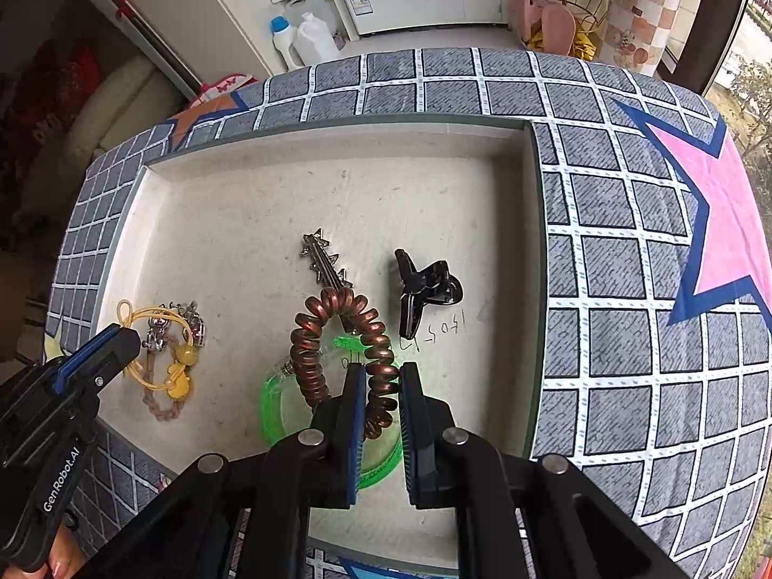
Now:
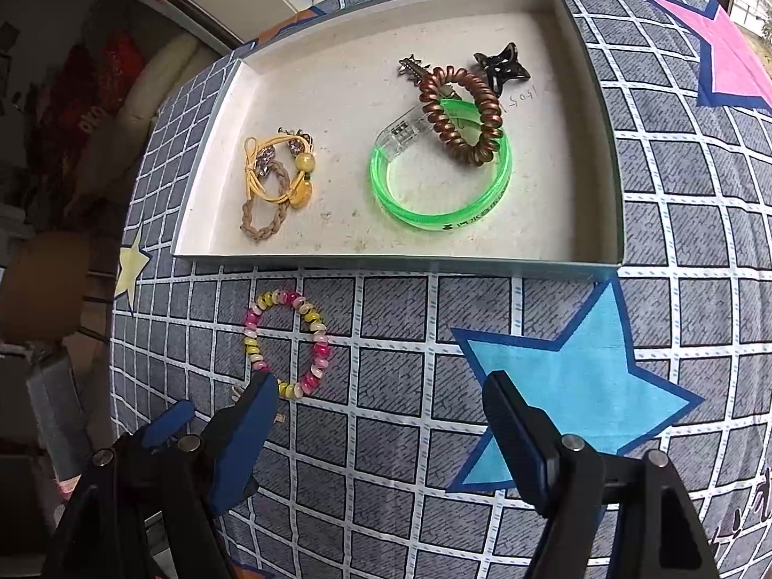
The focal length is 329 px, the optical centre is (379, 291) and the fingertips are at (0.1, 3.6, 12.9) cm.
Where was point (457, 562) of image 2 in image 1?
out of view
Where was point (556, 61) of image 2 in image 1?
[503, 263]
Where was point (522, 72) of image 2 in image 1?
[450, 297]
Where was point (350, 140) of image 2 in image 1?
[242, 339]
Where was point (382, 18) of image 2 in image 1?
[298, 148]
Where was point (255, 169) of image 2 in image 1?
[148, 341]
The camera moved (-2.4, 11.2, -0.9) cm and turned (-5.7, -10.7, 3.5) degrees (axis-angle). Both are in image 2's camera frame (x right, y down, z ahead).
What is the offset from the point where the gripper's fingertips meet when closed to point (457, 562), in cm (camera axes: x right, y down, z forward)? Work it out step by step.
Match in image 1: out of view, so can't triangulate
Depth by eye ≈ 13.5 cm
Right of the camera ≈ 4.4 cm
Down from the camera ≈ 15.3 cm
From the fingertips = (right, down, depth) - fingertips = (4.4, 15.3, 13.5) - (0.1, 3.6, 12.9) = (4.3, 11.7, 0.6) cm
Between the fingers? no
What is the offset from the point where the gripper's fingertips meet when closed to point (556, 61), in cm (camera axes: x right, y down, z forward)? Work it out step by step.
Match in image 1: (503, 263)
Lens distortion: too large to triangulate
Depth by eye ≈ 14.6 cm
Right of the camera ≈ 11.1 cm
Down from the camera ≈ -14.4 cm
From the fingertips = (right, down, depth) - fingertips = (11.1, -14.4, 14.6) - (0.1, 3.6, 12.9) = (11.0, -18.0, 1.7) cm
Between the fingers? no
